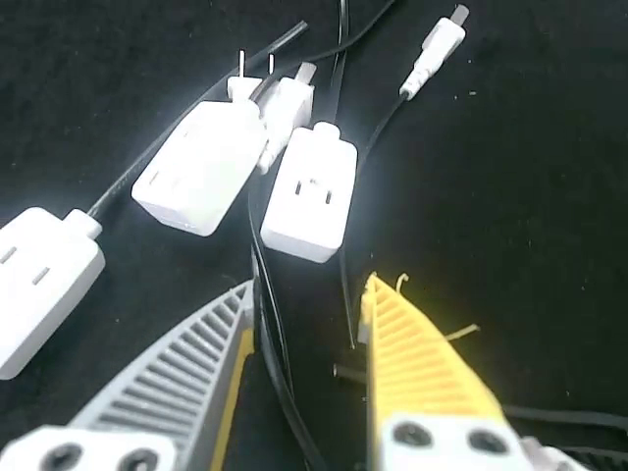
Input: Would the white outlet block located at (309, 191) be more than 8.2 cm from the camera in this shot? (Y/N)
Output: Y
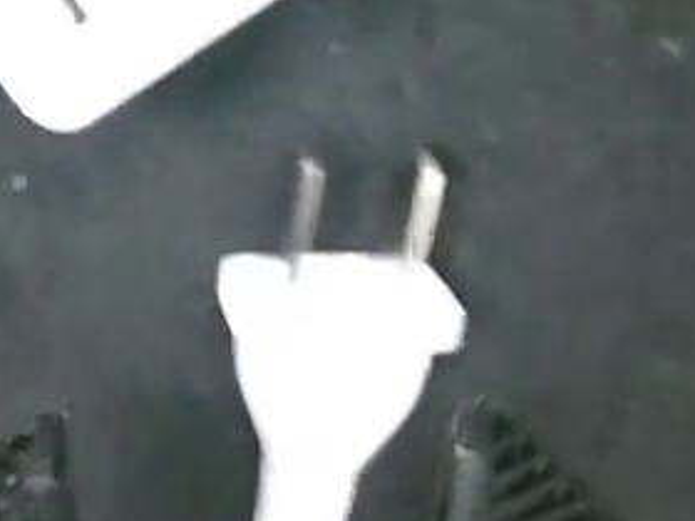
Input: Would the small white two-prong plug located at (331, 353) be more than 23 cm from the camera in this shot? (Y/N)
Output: N
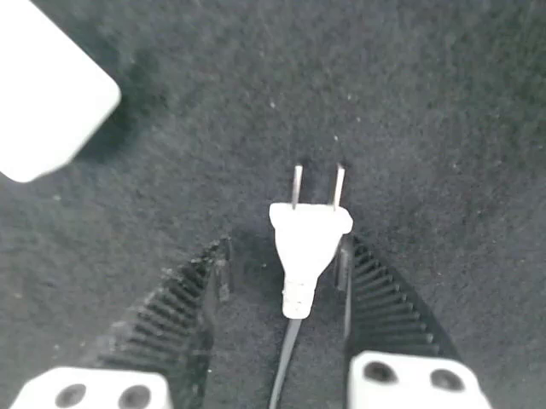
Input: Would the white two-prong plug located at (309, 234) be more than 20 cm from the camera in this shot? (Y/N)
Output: N
